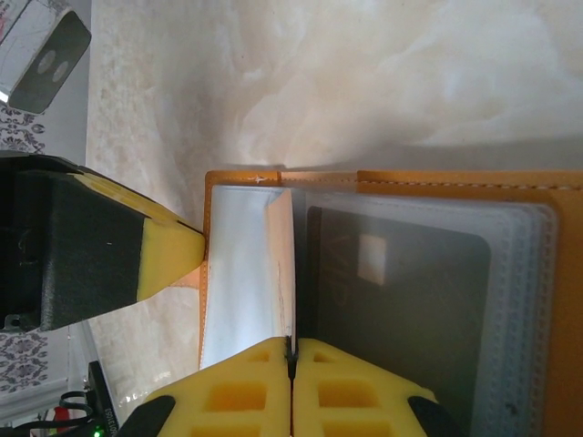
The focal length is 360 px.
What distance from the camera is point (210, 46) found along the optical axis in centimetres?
17.4

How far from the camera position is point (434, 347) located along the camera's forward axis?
0.08 meters

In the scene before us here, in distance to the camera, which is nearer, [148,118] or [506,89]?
[506,89]

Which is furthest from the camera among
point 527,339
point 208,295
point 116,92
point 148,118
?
point 116,92

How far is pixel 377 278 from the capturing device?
3.69 inches

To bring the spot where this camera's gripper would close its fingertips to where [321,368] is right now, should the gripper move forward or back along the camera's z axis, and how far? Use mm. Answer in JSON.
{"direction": "back", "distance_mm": 20}

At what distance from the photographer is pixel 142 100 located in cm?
25.8

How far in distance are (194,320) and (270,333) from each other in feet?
0.30

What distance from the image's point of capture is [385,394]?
0.06 meters

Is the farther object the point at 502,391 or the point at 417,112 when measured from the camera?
the point at 417,112

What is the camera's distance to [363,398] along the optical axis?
0.07 metres

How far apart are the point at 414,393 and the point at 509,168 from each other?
0.05m

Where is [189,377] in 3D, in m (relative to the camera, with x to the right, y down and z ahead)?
(-0.020, 0.031, 0.070)

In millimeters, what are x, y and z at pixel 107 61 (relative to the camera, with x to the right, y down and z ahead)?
(-172, -151, 332)

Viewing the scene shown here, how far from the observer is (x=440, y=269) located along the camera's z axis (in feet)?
0.26

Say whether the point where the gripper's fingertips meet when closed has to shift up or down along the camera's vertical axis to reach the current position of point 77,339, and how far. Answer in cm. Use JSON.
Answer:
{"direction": "down", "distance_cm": 14.2}

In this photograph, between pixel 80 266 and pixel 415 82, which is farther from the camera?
pixel 80 266

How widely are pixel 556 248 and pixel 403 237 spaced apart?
31 millimetres

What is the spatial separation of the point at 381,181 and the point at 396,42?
1.45 inches

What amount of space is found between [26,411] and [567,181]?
2.718ft

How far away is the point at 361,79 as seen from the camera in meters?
0.10

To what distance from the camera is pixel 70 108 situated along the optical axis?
1.613 ft

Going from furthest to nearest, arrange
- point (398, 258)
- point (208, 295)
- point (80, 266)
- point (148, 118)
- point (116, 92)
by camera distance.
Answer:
point (116, 92) → point (148, 118) → point (208, 295) → point (80, 266) → point (398, 258)

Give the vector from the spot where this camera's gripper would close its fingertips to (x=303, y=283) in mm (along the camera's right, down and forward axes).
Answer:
(3, -15, 26)

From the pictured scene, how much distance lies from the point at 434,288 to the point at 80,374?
0.62 metres

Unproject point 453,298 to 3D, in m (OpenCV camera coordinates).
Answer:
(0.035, 0.016, 0.076)

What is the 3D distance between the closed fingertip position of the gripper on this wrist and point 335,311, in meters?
0.02
